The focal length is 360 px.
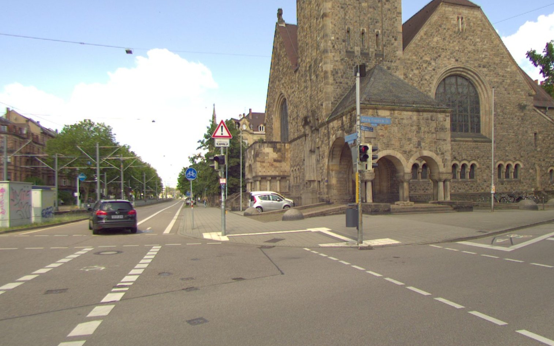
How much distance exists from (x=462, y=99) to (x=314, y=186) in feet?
55.6

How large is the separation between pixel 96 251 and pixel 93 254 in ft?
2.61

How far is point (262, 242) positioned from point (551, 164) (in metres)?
38.1

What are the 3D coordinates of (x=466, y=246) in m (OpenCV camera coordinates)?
(5.65, 2.09, 10.53)

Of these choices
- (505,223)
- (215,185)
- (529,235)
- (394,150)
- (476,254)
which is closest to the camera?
(476,254)

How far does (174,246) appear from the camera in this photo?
38.0ft

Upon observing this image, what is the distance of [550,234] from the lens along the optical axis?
12.2m

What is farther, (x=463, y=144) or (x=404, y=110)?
(x=463, y=144)

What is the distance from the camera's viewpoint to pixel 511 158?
3439 cm

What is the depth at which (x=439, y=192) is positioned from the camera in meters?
24.4

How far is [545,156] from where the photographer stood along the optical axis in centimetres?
3677

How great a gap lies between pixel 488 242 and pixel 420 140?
45.3 ft

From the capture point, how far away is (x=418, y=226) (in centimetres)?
1489

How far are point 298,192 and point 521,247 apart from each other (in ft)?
84.9

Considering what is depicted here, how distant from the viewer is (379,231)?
14.2 m

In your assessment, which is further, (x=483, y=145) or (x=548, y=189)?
(x=548, y=189)

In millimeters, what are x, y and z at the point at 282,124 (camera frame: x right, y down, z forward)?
(694, -5576, 43344)

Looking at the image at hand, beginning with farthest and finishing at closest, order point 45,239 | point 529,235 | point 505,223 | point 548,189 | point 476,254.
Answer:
point 548,189 → point 505,223 → point 45,239 → point 529,235 → point 476,254

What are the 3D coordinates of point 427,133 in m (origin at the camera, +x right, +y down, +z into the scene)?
(10.12, -2.57, 24.07)

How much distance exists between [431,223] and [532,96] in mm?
28384

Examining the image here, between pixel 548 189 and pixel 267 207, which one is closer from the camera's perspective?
pixel 267 207

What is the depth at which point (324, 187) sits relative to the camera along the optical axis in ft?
93.6

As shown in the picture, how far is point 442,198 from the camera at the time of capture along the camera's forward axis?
24164 millimetres
